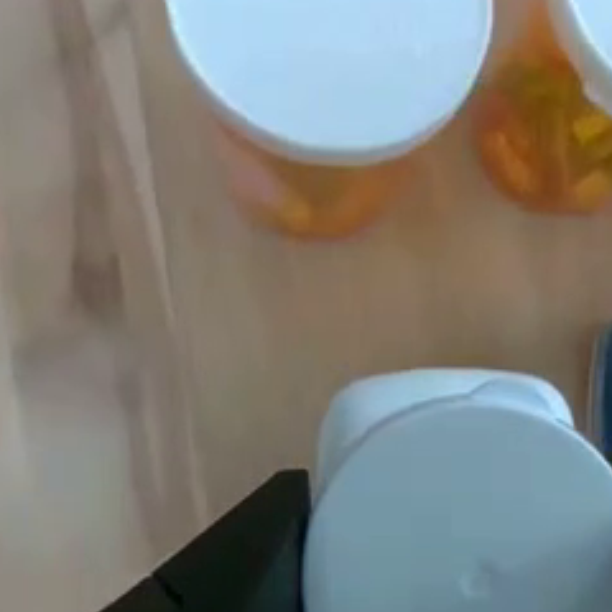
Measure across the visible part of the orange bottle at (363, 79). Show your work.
Actual size ≈ 3.8 cm
Edges: (197, 79), (475, 79)
Size in pixels = 475 - 197 = 278 px
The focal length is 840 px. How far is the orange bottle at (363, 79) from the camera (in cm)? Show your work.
Distance = focal length * actual size / size in pixels = 840 * 3.8 / 278 = 11.5 cm
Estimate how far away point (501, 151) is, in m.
0.175
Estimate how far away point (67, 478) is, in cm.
30.2
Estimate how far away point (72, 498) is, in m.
0.302
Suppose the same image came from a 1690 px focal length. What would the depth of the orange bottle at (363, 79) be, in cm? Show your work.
Distance = focal length * actual size / size in pixels = 1690 * 3.8 / 278 = 23.1 cm
